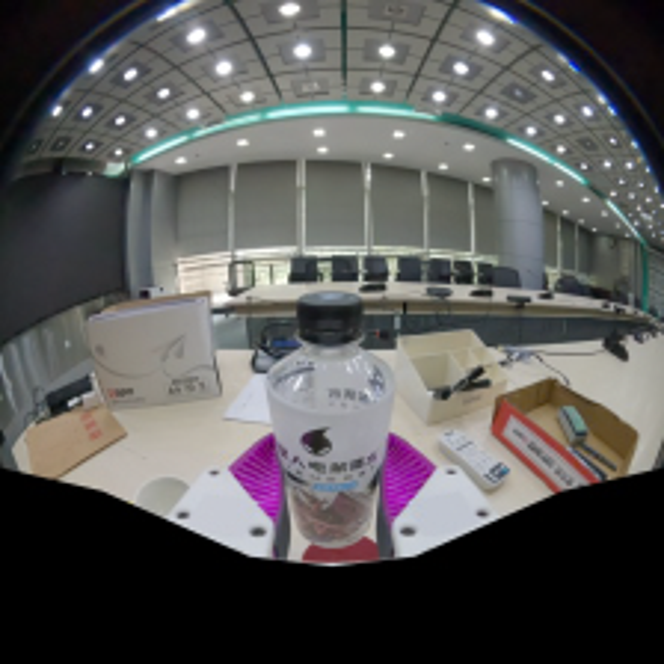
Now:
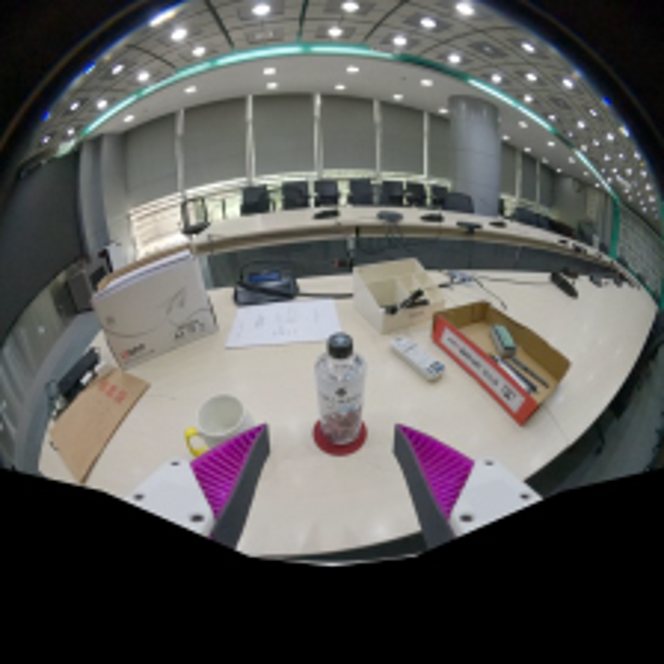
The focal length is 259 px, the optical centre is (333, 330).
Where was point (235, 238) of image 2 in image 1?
[275, 303]
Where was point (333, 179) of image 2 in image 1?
[382, 256]
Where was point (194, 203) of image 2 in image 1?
[243, 265]
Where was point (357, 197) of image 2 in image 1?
[405, 274]
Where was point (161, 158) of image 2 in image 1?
[213, 212]
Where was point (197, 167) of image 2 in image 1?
[247, 228]
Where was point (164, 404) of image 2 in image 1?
[133, 462]
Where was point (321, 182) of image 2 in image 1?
[371, 258]
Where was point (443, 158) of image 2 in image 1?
[488, 233]
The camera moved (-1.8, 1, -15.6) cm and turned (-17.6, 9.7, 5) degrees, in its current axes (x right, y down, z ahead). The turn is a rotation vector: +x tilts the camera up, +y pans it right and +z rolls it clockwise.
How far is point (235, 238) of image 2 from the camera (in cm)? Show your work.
In image 1: (275, 303)
Lens distortion: too large to triangulate
Estimated depth: about 177.8 cm
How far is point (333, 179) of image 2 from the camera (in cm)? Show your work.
In image 1: (382, 256)
Lens distortion: too large to triangulate
Estimated depth: about 481.0 cm
